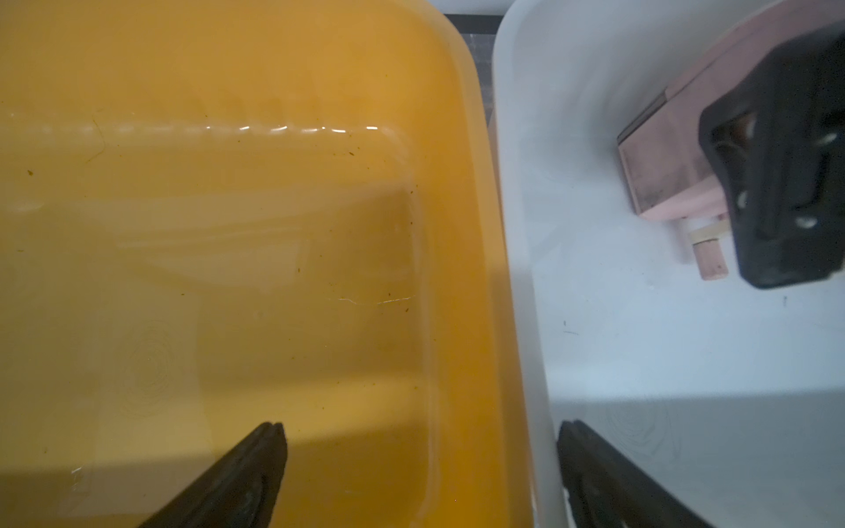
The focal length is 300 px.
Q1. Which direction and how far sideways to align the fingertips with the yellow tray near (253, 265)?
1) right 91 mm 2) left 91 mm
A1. 2)

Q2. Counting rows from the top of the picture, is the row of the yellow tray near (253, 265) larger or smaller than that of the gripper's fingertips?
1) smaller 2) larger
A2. 1)

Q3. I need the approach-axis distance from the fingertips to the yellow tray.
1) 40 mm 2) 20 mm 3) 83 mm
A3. 3)

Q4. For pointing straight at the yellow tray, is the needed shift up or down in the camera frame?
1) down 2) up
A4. 2)

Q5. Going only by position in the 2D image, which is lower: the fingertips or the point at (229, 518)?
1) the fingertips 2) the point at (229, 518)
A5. 2)

